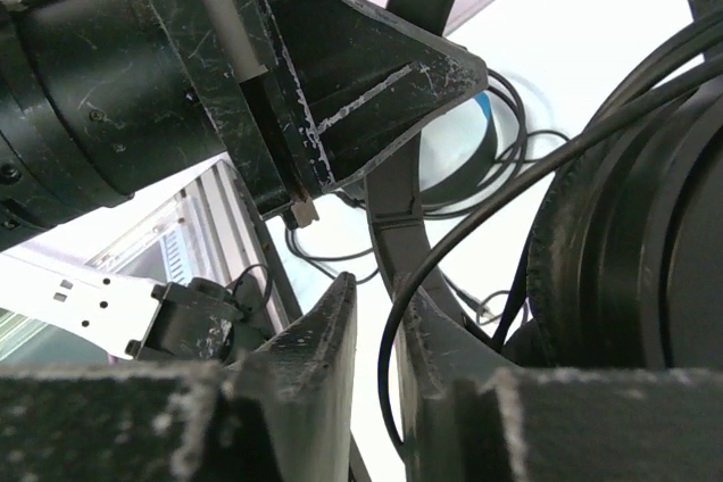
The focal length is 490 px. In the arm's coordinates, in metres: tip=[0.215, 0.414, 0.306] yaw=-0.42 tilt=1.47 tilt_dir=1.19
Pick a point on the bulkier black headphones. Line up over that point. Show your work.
Bulkier black headphones: pixel (691, 274)
Where the gripper would land: (542, 435)
Gap right in the image ≈ 0.075 m
Gap up in the image ≈ -0.029 m, after correcting for the viewing angle (in raw pixels, the point is above the landing spot)
Image right, in the arm's axes = (cos(yaw), sin(yaw)) = (cos(-0.42), sin(-0.42)) = (0.913, -0.408)
Image up, in the arm's axes = (-sin(yaw), cos(yaw)) = (0.408, 0.913)
Move = gap right × image right + gap up × image up = 0.075 × (0.913, -0.408) + (-0.029) × (0.408, 0.913) = (0.057, -0.057) m
New position = tip + move = (0.215, 0.414) + (0.057, -0.057) = (0.272, 0.357) m
Length of the move = √(0.057² + (-0.057)²) = 0.081 m
Lined up before moving (within 0.02 m)? 0.081 ≥ 0.02, so no
